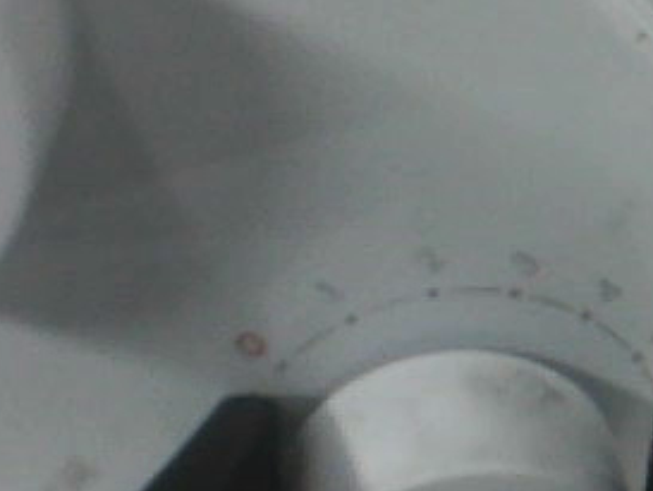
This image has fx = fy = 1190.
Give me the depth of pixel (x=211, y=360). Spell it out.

Five inches.

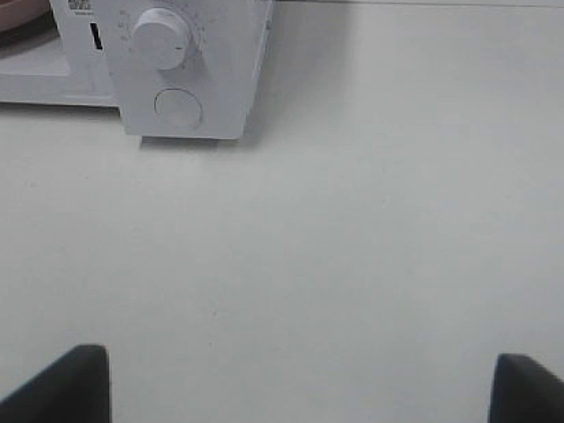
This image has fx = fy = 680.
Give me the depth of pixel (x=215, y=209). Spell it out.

Nineteen inches.

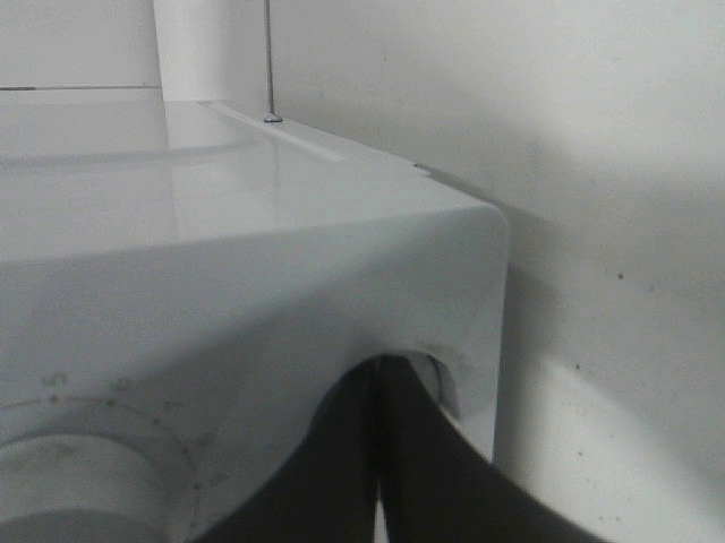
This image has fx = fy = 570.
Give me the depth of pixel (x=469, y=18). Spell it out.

Six inches.

